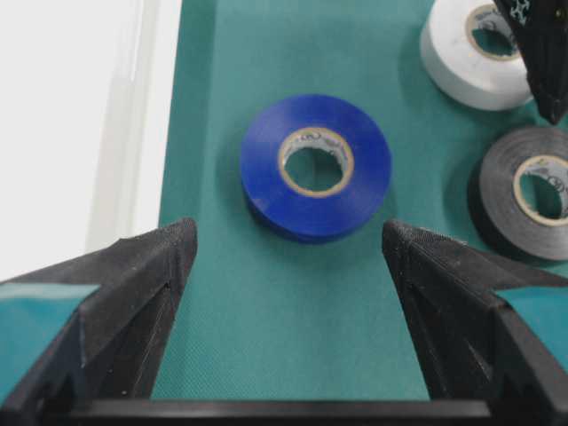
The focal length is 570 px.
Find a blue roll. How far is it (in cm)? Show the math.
Pixel: (326, 123)
Opposite edges: (240, 169), (390, 169)
Apparent span = 390 - 240 = 150 px
Physical span: about 7.2 cm
Distance from the camera = focal length * physical span / apparent span = 570 * 7.2 / 150 = 27.4 cm
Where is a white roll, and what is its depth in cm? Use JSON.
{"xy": [488, 82], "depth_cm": 29.1}
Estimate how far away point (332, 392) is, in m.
0.255
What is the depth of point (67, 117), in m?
0.288
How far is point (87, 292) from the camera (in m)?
0.103
